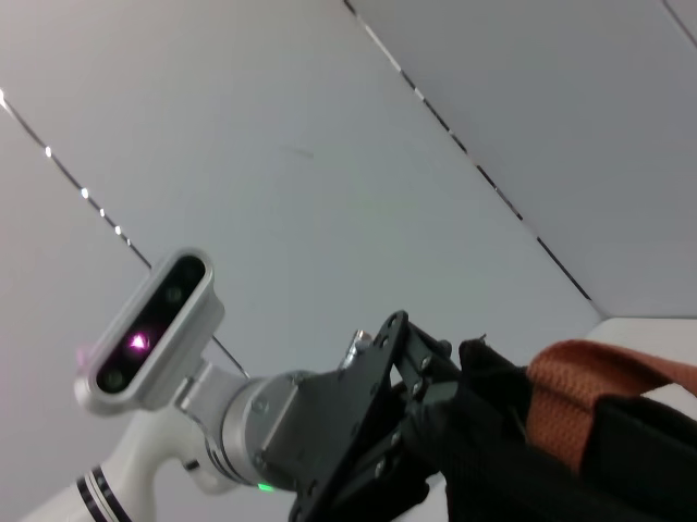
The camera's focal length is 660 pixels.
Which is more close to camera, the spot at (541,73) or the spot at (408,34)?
The closer one is the spot at (541,73).
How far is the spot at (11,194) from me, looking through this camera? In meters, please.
The depth is 0.776 m.
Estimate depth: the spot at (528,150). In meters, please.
0.758 m from the camera.
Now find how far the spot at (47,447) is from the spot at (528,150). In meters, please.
Best guess: 0.650 m.
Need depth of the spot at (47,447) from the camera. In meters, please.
Estimated at 0.766 m.
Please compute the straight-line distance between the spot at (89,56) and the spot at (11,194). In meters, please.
Close to 0.190 m.
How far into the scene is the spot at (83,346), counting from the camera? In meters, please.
Its depth is about 0.781 m.
